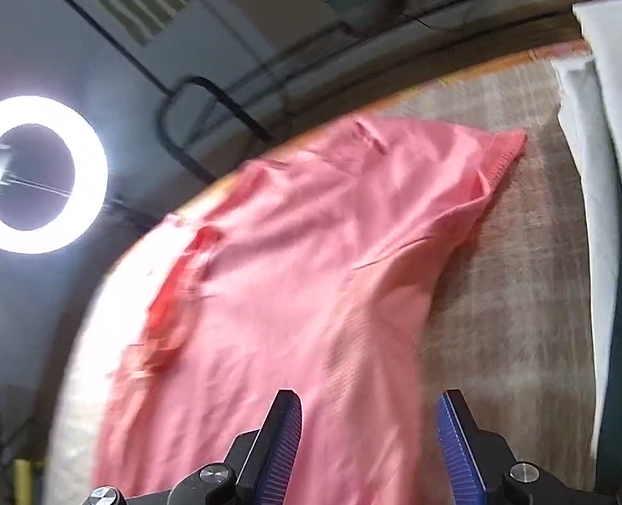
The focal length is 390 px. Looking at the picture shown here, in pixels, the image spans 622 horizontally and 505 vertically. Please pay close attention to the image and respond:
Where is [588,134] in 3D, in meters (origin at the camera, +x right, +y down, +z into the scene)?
(0.099, -0.048, 0.110)

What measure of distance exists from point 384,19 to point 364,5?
53 millimetres

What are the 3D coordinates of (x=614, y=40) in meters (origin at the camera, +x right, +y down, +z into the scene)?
(0.131, -0.105, 0.114)

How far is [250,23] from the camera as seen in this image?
3.762 ft

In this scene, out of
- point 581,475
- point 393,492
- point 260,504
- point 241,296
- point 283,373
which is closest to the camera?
point 260,504

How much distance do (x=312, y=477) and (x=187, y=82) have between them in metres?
1.17

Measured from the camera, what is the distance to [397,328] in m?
0.16

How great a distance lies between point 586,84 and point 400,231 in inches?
4.62

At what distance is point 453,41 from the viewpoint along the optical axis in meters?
0.94

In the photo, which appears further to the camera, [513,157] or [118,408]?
[118,408]

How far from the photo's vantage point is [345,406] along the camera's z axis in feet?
0.49

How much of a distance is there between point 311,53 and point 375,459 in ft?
3.07

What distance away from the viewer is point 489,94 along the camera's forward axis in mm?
239

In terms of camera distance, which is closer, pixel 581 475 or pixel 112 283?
pixel 581 475

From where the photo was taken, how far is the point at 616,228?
0.09 meters

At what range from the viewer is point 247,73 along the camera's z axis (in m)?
1.32

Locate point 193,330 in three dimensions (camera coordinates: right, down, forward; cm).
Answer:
(-9.3, 5.8, 28.6)

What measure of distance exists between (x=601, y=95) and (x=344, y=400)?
0.547 feet

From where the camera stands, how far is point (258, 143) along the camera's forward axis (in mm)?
1294

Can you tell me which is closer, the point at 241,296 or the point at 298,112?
the point at 241,296

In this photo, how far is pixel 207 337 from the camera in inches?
10.70

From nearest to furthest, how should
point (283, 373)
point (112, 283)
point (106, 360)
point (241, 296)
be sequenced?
point (283, 373)
point (241, 296)
point (106, 360)
point (112, 283)

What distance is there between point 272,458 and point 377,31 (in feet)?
2.82
